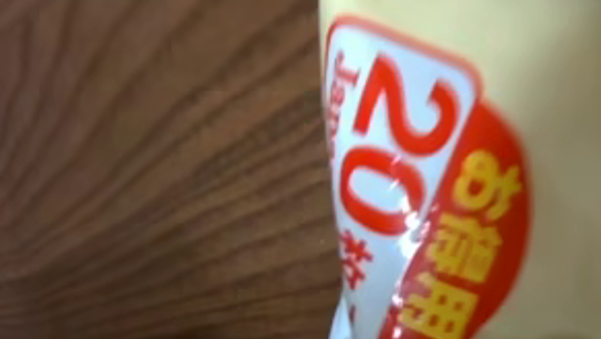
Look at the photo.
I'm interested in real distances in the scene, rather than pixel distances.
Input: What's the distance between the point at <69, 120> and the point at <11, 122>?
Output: 0.039 m.
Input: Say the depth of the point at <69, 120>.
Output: 0.231 m.
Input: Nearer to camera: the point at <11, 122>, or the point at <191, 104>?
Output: The point at <191, 104>.
